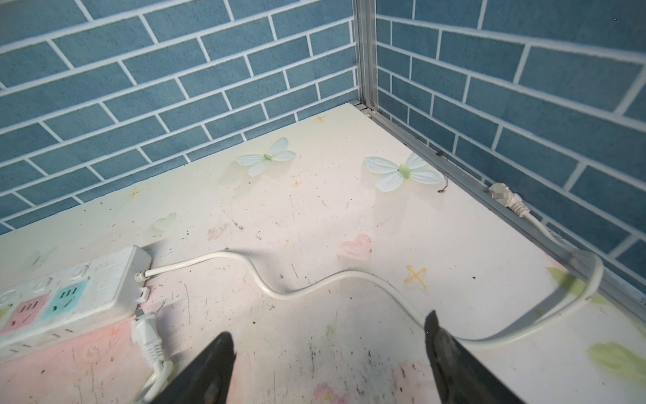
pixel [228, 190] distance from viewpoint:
377 millimeters
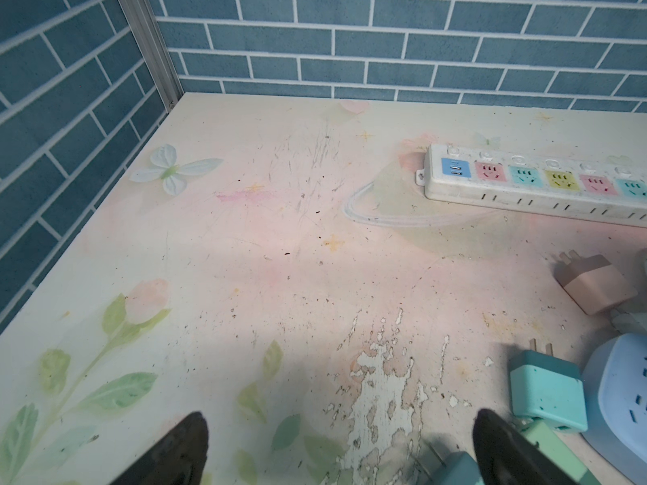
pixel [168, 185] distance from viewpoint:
375 millimeters
